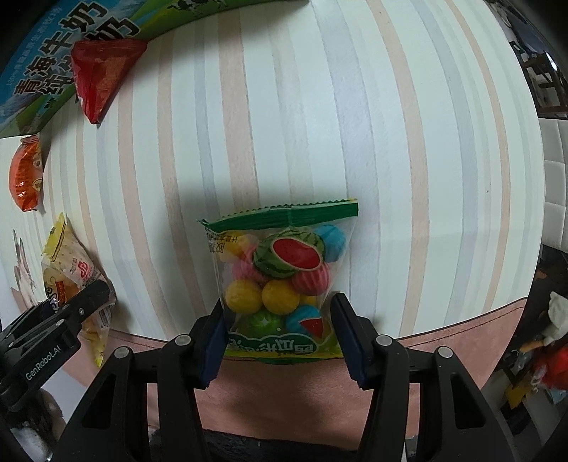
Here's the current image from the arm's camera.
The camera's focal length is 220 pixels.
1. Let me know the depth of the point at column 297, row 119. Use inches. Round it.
3
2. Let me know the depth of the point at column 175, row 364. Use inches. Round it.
2
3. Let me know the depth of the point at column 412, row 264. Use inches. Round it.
4
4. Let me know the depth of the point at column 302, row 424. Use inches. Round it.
6
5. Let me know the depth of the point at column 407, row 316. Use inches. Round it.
4
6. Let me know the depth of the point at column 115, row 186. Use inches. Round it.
4
